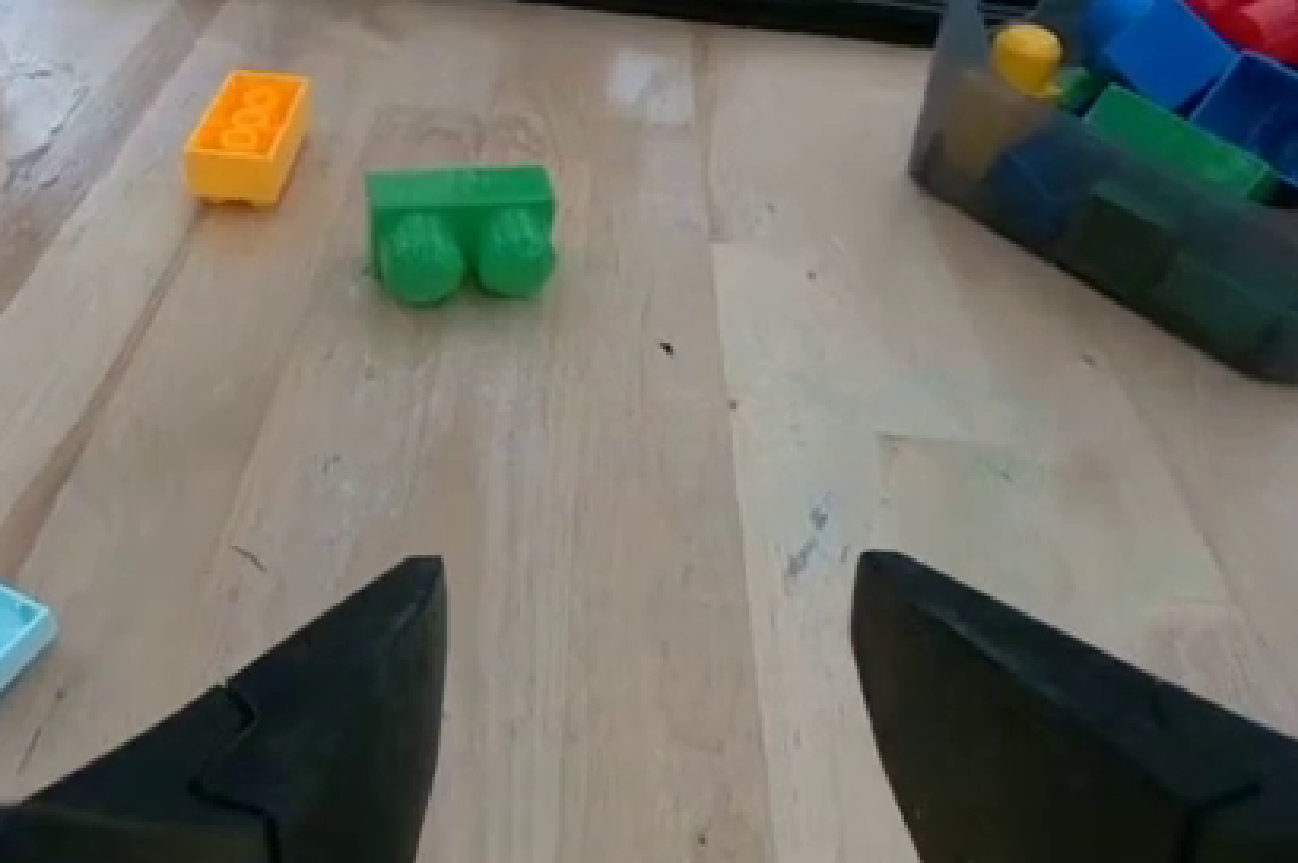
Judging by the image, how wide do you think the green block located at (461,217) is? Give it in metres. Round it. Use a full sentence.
The width of the green block located at (461,217) is 0.04 metres.

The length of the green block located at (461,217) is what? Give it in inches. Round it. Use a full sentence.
The span of the green block located at (461,217) along its longest direction is 2 inches.

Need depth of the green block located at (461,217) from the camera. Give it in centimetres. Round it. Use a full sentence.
Relative to the camera, the green block located at (461,217) sits at a depth of 34 centimetres.

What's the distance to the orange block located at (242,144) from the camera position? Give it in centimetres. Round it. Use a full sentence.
The z-distance from the camera to the orange block located at (242,144) is 38 centimetres.

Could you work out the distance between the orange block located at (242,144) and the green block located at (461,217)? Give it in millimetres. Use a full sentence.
From the orange block located at (242,144) to the green block located at (461,217) it is 97 millimetres.

